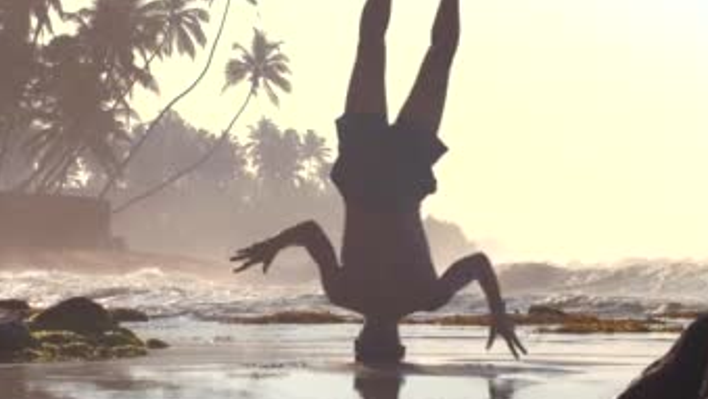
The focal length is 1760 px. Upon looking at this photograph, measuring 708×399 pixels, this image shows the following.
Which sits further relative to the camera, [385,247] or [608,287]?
[608,287]

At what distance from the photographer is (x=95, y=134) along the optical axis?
2839 inches

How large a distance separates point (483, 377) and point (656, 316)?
67.2ft

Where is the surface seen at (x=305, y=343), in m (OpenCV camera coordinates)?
(-0.60, 1.81, 22.20)

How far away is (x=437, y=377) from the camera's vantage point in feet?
47.5

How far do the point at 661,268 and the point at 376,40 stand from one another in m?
42.1

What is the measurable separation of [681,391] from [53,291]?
4056 cm

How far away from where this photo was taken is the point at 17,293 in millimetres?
47281

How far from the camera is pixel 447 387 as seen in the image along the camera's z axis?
1336 centimetres

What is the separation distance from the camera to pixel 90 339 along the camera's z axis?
1975 cm

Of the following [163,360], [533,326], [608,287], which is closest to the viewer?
[163,360]

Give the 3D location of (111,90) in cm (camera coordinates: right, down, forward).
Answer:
(-980, -440, 7163)

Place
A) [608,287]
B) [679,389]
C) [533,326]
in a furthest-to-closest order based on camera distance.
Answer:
[608,287] > [533,326] > [679,389]

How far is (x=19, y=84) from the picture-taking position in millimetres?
66698

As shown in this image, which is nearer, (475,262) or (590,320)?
(475,262)

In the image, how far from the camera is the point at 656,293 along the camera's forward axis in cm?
5101

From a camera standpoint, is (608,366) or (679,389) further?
(608,366)

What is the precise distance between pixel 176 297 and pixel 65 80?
24901mm

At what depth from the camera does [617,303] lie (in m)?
40.2

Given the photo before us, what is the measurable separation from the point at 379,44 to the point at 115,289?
33.9 metres

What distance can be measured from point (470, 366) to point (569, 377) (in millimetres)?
1441

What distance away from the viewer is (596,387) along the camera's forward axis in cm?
1370

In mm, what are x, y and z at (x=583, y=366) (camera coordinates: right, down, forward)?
(2159, 1570, 16560)
